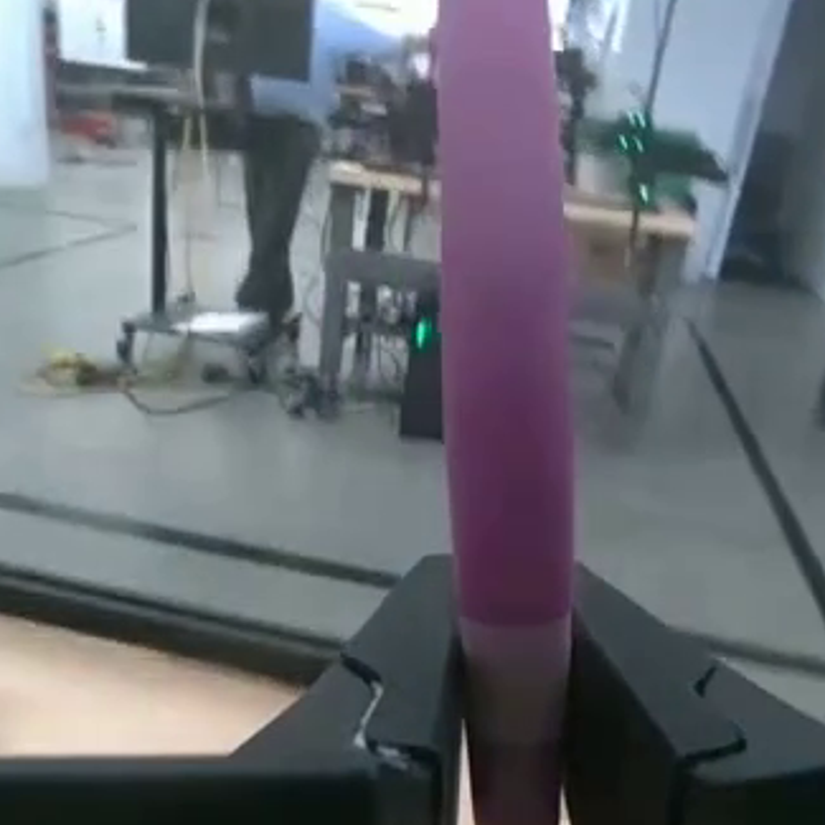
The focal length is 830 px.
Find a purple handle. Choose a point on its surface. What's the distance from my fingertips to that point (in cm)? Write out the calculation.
Where the fingertips would meet: pixel (505, 588), depth ~ 10.9 cm
Purple handle: pixel (511, 620), depth ~ 7.8 cm
Forward = object depth - fingertip depth = 7.8 - 10.9 = -3.1 cm
Right of the fingertips ~ -0.2 cm
Down from the fingertips ~ -0.2 cm
Straight-line distance = sqrt(forward**2 + right**2 + down**2) = sqrt((-3.1)**2 + (-0.2)**2 + (-0.2)**2) = 3.1 cm
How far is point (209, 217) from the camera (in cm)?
323.0
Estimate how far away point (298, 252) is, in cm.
319.0
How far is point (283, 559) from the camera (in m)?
2.126
